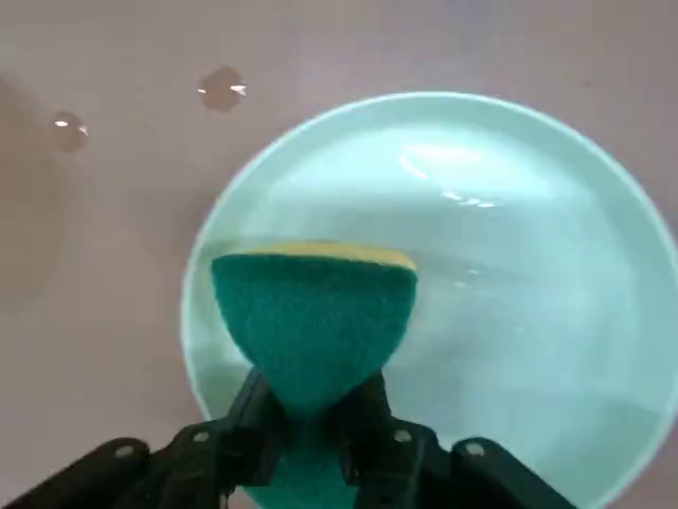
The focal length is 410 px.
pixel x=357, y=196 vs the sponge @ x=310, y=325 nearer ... the sponge @ x=310, y=325
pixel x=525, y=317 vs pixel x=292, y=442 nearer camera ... pixel x=292, y=442
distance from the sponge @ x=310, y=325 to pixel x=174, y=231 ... 93 mm
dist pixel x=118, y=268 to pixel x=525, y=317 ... 176 mm
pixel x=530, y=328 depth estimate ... 159 mm
